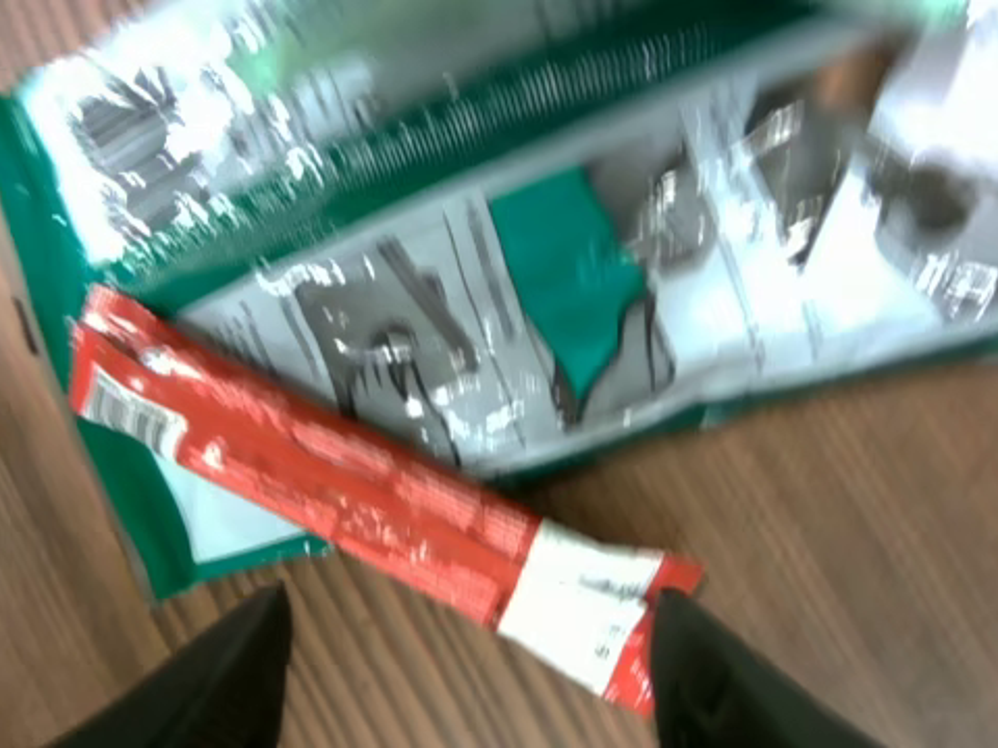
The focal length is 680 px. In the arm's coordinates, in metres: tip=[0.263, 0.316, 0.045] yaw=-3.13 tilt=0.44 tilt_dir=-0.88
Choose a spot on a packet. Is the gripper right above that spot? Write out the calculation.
Packet: pixel (562, 591)
Going straight down, the gripper lands at: (526, 533)
Error right in the picture ≈ 0.007 m
Error up in the picture ≈ -0.011 m
Picture right, in the arm's axes = (cos(yaw), sin(yaw)) = (cos(-3.13), sin(-3.13)) = (-1.000, -0.012)
Picture up, in the arm's axes = (-sin(yaw), cos(yaw)) = (0.012, -1.000)
Move = error right × picture right + error up × picture up = 0.007 × (-1.000, -0.012) + (-0.011) × (0.012, -1.000) = (-0.007, 0.011) m
New position = tip + move = (0.263, 0.316) + (-0.007, 0.011) = (0.256, 0.327) m
Distance to move = √((-0.007)² + 0.011²) = 0.013 m
Lined up (within 0.02 m)? 0.013 < 0.02, so yes
